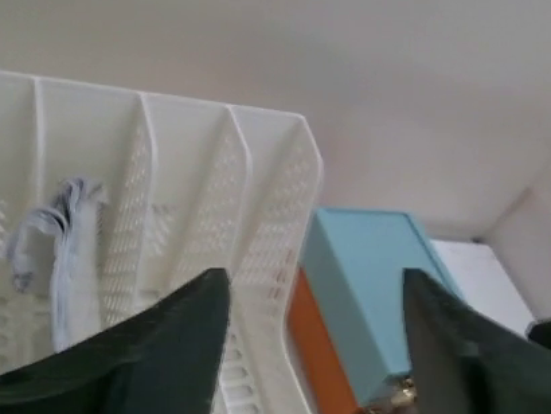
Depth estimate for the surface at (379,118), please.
~73.8 cm
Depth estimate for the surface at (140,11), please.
~56.6 cm
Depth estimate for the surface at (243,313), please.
~65.3 cm
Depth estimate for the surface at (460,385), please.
~7.9 cm
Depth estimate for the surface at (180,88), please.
~64.1 cm
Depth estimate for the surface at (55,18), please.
~55.6 cm
